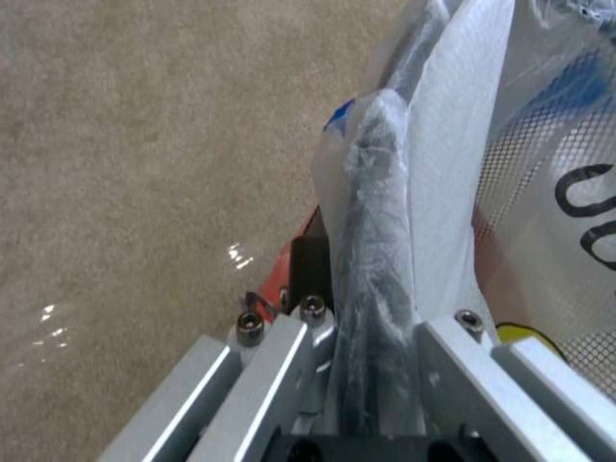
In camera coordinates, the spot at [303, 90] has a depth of 51.5 centimeters.
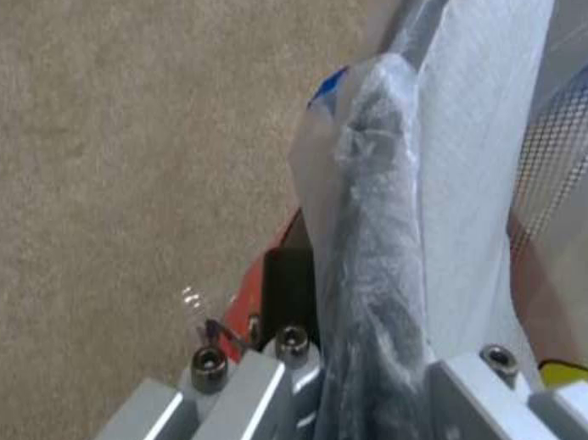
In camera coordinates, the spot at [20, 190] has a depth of 39.3 centimeters.
